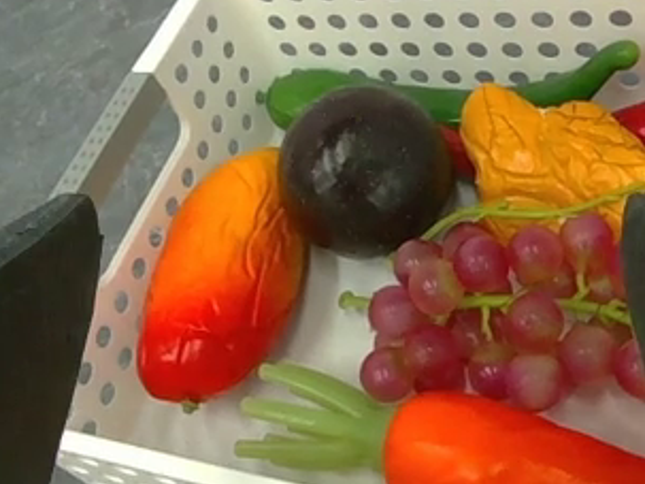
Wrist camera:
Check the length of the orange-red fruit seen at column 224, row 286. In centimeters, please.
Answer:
10.4 centimeters.
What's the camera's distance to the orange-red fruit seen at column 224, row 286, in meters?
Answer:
0.319 meters.
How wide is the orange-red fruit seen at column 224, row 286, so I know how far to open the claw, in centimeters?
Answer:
5.2 centimeters.
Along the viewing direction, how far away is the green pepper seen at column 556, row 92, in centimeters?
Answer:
35.7 centimeters.
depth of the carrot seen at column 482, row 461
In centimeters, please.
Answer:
26.0 centimeters.
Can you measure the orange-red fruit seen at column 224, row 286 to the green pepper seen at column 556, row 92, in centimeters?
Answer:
14.5 centimeters.
